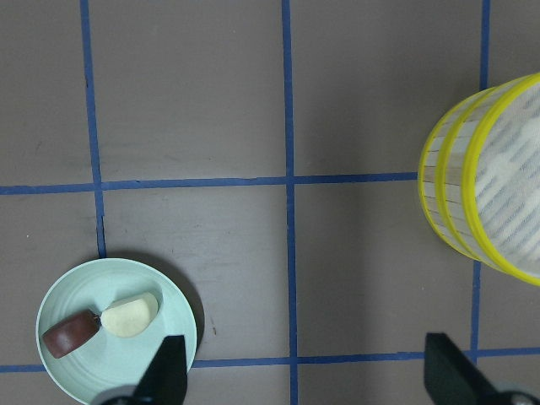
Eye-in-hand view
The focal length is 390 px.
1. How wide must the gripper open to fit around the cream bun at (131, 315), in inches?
1.7 in
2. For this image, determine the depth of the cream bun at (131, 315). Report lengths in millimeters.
466 mm
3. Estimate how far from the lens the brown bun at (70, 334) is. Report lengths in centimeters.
46.7 cm
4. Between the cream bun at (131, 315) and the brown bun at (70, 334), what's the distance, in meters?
0.077 m
